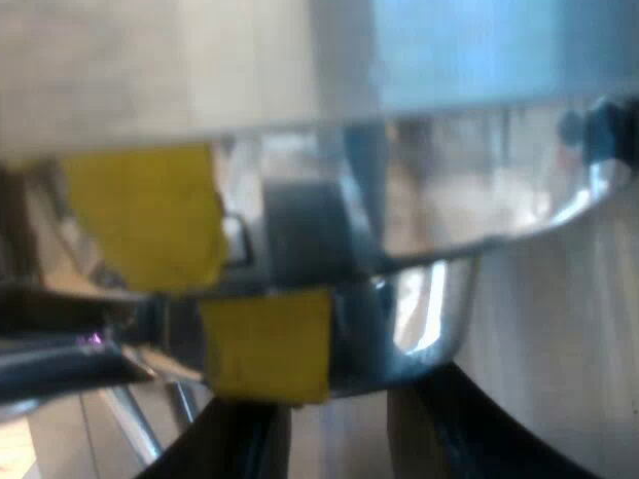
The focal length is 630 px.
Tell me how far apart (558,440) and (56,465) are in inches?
6.02

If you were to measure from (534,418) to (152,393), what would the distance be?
0.116m

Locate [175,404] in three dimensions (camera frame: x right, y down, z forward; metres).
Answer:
(-0.045, 0.052, 0.199)

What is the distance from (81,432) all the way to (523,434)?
0.521ft

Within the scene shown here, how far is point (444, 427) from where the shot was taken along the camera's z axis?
77mm

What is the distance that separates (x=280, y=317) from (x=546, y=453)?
34mm

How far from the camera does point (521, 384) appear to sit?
0.179m

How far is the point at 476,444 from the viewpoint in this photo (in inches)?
2.84

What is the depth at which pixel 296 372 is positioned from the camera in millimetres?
78

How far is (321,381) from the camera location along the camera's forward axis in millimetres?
78

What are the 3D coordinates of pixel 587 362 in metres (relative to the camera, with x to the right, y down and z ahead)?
(0.075, 0.035, 0.176)

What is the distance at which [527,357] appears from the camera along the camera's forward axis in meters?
0.176

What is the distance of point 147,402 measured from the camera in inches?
7.79

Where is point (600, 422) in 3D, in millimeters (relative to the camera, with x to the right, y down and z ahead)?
(81, 53, 180)

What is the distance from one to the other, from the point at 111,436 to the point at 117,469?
0.011 meters

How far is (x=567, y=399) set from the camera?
0.179m

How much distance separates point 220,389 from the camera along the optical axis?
8.0 cm
